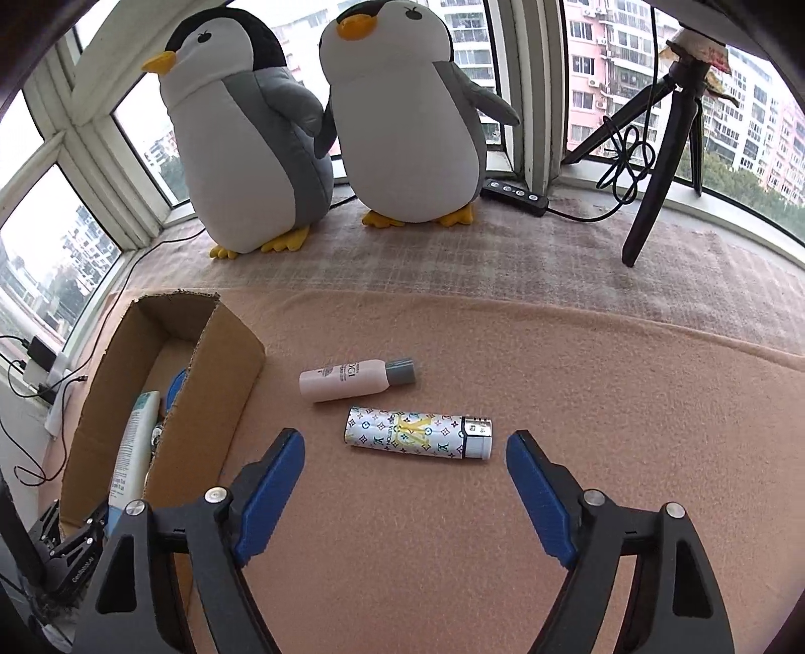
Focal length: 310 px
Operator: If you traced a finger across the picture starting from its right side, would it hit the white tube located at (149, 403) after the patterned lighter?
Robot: Yes.
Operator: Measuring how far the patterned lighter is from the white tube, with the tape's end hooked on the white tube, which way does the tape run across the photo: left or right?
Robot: Right.
